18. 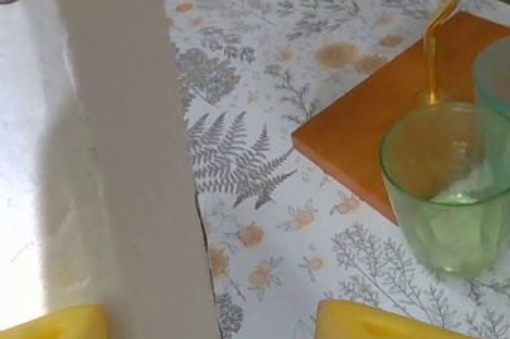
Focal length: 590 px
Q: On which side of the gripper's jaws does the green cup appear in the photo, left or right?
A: Right
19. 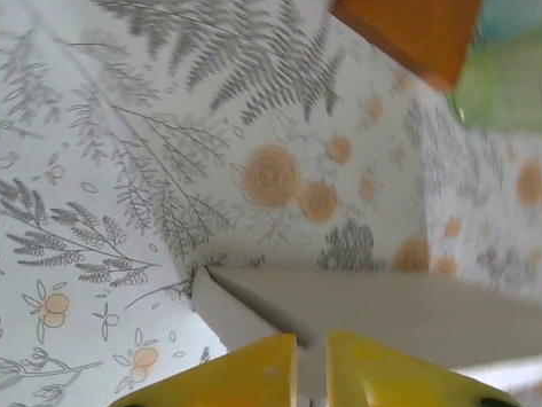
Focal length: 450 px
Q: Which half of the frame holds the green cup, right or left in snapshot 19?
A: Right
